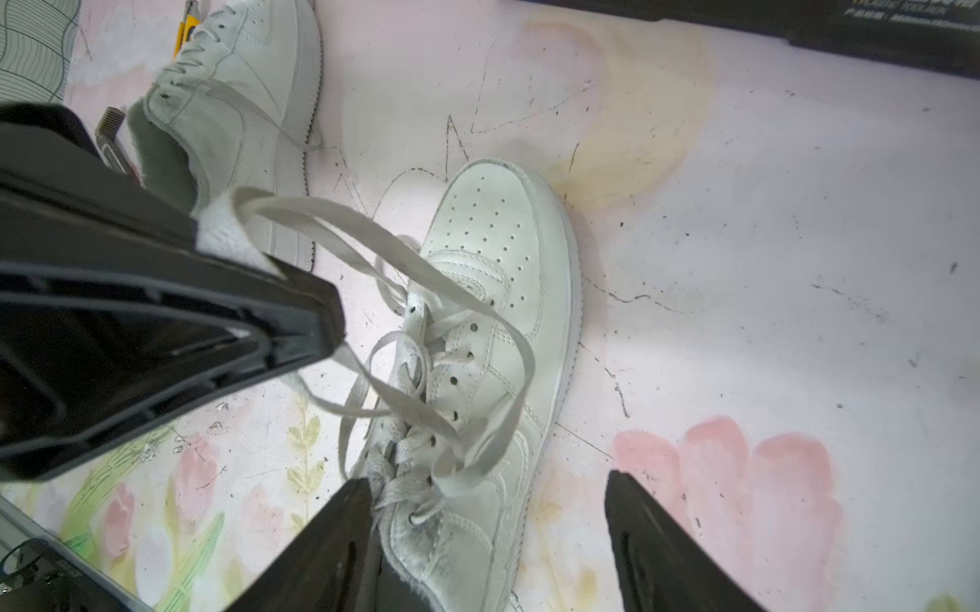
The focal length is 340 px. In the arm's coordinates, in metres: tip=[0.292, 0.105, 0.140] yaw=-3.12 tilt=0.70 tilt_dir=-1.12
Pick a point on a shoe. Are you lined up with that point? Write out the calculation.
Shoe: pixel (222, 118)
Spot straight below the gripper: (545, 431)
Gap right in the image ≈ -0.215 m
Gap up in the image ≈ 0.189 m
Image right, in the arm's axes = (cos(yaw), sin(yaw)) = (cos(-3.12), sin(-3.12)) = (-1.000, -0.022)
Image up, in the arm's axes = (-sin(yaw), cos(yaw)) = (0.022, -1.000)
Move = gap right × image right + gap up × image up = -0.215 × (-1.000, -0.022) + 0.189 × (0.022, -1.000) = (0.219, -0.184) m
New position = tip + move = (0.292, 0.105) + (0.219, -0.184) = (0.511, -0.079) m
Distance to move = √(0.219² + (-0.184)²) = 0.286 m
Lined up (within 0.02 m)? 0.286 ≥ 0.02, so no
